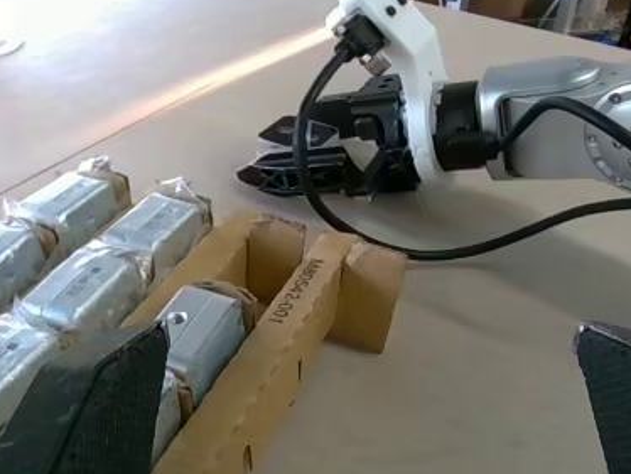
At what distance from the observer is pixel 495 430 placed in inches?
9.93

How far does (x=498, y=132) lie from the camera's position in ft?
1.085

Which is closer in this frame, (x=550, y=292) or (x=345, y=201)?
(x=550, y=292)

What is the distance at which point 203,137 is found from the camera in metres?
0.434

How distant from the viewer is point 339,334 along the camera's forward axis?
29.1cm

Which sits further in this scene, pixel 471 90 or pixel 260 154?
pixel 260 154

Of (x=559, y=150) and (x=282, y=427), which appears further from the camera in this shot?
(x=559, y=150)

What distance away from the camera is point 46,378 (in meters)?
0.074

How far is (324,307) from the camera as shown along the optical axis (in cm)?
27.0

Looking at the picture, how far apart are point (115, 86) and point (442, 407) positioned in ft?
1.143

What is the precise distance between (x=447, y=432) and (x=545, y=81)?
0.171m

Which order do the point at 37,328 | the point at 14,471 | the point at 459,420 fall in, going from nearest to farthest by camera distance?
the point at 14,471
the point at 37,328
the point at 459,420

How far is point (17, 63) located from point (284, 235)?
1.110 ft

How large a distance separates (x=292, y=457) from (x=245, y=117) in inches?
11.05

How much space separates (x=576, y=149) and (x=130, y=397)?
27.5cm

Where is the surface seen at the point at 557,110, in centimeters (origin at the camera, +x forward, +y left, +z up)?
(30.5, -10.9, 5.7)

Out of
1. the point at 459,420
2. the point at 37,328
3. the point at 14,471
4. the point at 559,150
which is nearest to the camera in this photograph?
the point at 14,471

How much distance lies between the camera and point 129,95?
0.480 m

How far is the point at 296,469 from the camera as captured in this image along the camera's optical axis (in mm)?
231

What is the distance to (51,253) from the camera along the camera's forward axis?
270 millimetres

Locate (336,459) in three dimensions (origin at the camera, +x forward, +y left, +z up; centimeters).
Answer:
(23.6, -0.8, -8.1)

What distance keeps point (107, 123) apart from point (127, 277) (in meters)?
0.226

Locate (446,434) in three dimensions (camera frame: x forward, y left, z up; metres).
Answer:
(0.249, -0.051, -0.076)
